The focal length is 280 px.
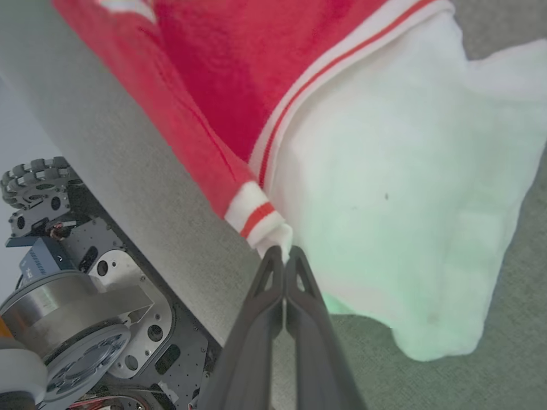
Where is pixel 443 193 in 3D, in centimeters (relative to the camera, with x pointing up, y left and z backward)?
(0.5, -7.2, -11.8)

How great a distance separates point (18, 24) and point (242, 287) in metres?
0.270

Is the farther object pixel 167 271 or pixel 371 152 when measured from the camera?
pixel 167 271

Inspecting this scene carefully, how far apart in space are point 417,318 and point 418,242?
3.5 centimetres

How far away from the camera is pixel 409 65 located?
0.378 ft

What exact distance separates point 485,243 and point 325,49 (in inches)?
4.31

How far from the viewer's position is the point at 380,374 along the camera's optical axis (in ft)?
0.481

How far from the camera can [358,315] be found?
14.7 centimetres

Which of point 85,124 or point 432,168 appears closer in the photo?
point 432,168

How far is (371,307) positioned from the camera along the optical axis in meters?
0.131

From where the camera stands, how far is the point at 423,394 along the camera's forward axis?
0.142m

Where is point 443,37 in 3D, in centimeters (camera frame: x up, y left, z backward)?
(7.0, -7.0, -11.2)

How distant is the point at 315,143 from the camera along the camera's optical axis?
13.1cm

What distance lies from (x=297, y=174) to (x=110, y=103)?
141 mm

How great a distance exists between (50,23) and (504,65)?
0.284 m

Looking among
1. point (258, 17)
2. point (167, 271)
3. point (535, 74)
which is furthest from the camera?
point (167, 271)

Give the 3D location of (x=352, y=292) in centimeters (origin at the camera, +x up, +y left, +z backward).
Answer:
(-4.2, -3.8, -13.3)

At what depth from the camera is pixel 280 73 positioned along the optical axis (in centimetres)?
13.5

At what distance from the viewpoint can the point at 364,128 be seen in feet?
0.413

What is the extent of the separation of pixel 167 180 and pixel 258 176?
6.8 centimetres

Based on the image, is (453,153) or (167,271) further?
(167,271)

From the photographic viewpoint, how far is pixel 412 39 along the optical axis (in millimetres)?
113

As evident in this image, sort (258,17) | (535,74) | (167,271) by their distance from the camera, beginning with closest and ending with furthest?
(535,74) → (258,17) → (167,271)
